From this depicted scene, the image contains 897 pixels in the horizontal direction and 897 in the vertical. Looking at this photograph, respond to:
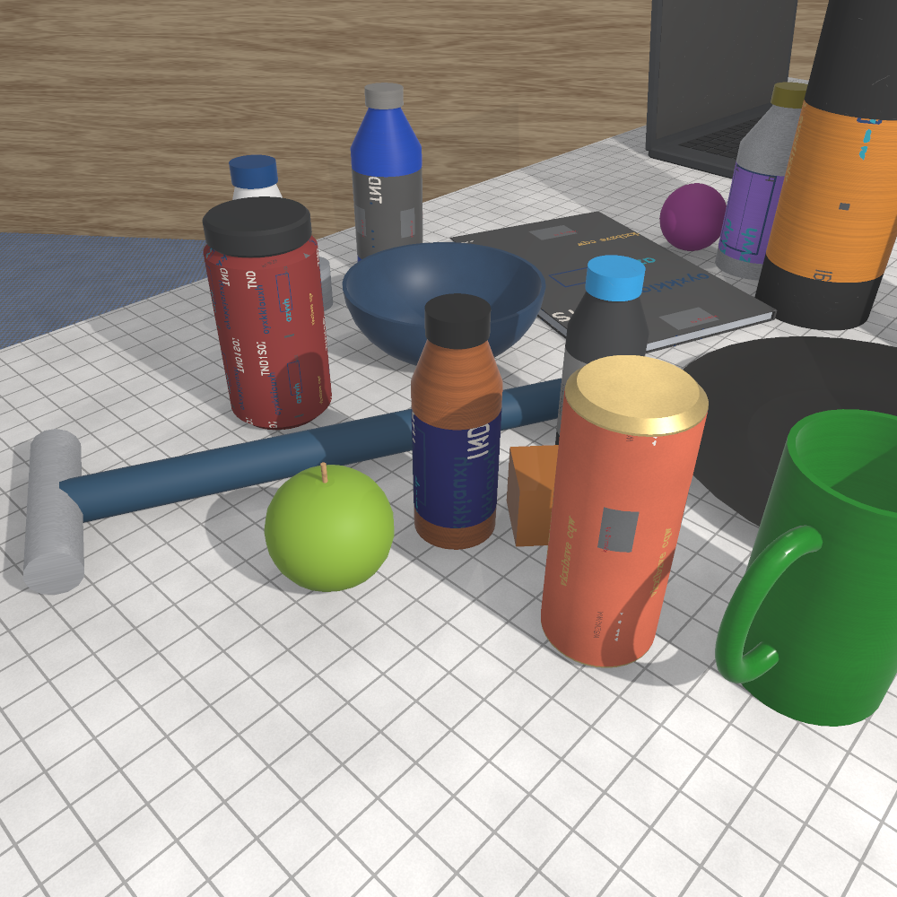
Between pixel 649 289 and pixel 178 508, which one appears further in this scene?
pixel 649 289

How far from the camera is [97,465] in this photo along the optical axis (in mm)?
478

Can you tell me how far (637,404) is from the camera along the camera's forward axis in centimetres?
28.8

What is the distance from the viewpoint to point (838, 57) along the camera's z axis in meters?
0.531

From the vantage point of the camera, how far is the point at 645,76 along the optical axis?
2733 mm

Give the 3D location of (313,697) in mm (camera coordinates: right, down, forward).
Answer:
(-58, 107, 346)

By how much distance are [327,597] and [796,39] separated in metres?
2.905

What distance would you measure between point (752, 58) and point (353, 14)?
2.016 m

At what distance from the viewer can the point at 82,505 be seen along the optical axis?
0.421 metres

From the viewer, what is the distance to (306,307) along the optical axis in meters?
0.466

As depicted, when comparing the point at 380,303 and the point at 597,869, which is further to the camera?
the point at 380,303

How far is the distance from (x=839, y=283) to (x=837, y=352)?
6.7 cm

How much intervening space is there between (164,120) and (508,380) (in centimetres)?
287.4

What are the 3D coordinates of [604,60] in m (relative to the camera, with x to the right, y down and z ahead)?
(0.526, -1.311, 2.715)

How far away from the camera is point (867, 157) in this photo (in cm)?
54.6

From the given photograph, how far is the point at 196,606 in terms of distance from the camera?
38.8 cm

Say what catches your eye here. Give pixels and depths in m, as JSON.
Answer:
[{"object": "jar", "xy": [268, 309], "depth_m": 0.454}]

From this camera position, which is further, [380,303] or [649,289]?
[649,289]
